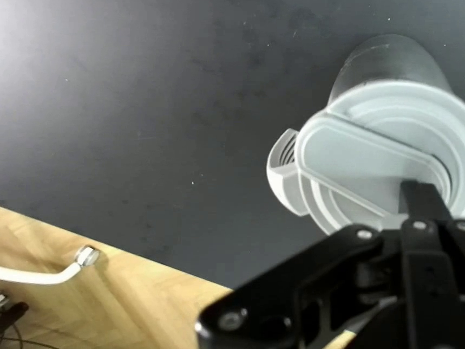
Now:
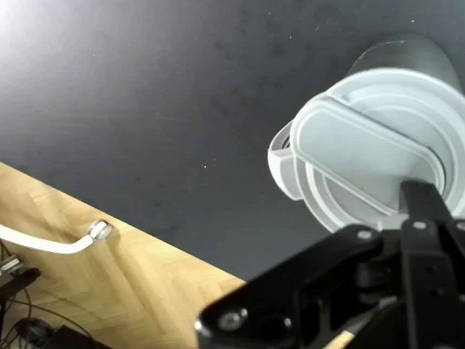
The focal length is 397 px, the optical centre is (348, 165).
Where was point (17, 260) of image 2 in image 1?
[3, 296]
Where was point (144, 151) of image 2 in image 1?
[128, 173]
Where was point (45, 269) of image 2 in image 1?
[33, 301]
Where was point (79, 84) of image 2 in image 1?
[54, 111]
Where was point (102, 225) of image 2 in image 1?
[88, 250]
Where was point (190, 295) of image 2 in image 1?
[187, 312]
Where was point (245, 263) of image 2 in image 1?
[243, 275]
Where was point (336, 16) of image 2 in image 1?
[313, 20]
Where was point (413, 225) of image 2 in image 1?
on the gripper
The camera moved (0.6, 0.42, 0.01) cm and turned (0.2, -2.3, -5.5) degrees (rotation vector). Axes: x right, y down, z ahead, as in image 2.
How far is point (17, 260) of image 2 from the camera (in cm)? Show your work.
In image 1: (3, 296)
Lens distortion: small
With the camera's turn undone = (3, 296) rotated by (-0.2, 2.3, 5.5) degrees = (19, 261)
Parallax in x = 19 - 17 = 2 px, too small to triangulate
Estimated depth ≈ 159.7 cm
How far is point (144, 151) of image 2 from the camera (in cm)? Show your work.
In image 1: (128, 173)
Lens distortion: small
With the camera's turn undone = (128, 173) rotated by (-0.2, 2.3, 5.5) degrees = (149, 154)
Parallax in x = 149 - 144 = 5 px, too small to triangulate
Estimated depth ≈ 47.1 cm
